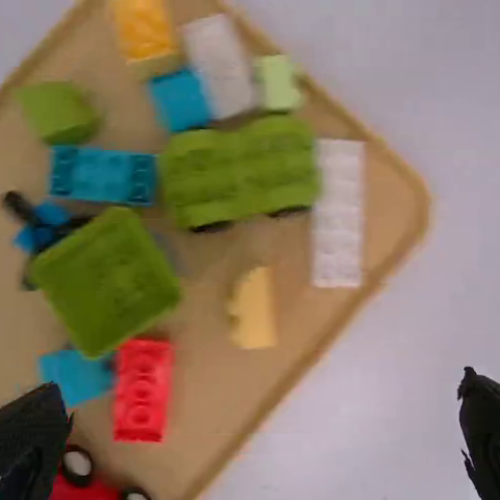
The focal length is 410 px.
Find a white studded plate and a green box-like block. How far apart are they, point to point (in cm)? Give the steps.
White studded plate: at (338, 215), depth ≈ 26.6 cm
Green box-like block: at (107, 281), depth ≈ 24.0 cm
Offset across the image ≈ 14.7 cm
Depth offset = 26.6 - 24.0 = 2.6 cm
Straight-line distance = √(offset across the image² + depth offset²) = √(14.7² + 2.6²) = 14.9 cm
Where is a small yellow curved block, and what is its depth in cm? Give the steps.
Pixel: (254, 309)
Edge pixels: (249, 270), (255, 348)
Apparent size = √((255 - 249)² + (348 - 270)²) = 78 px
Physical size ≈ 4.6 cm
Distance = focal length × physical size / apparent size = 410 × 4.6 / 78 = 24.2 cm
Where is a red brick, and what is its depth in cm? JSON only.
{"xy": [142, 389], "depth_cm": 25.5}
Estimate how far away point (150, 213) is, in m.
0.27
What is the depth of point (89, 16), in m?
0.27
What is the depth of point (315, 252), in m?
0.27
